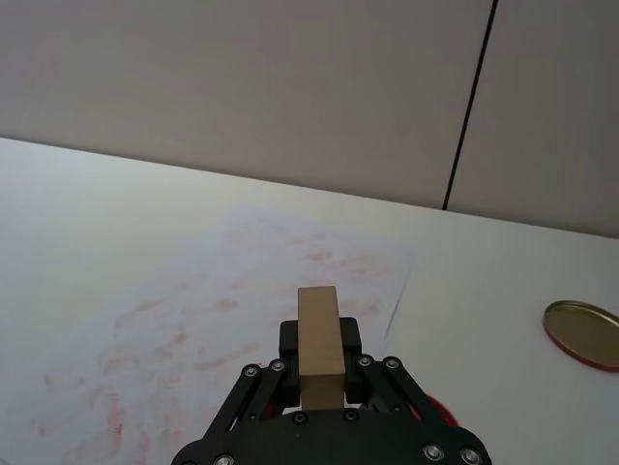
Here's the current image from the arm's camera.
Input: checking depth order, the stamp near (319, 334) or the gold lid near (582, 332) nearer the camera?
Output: the stamp
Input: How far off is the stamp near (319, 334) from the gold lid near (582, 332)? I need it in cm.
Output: 25.0 centimeters
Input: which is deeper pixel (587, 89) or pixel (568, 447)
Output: pixel (587, 89)
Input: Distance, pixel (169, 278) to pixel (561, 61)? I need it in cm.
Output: 40.1 centimeters
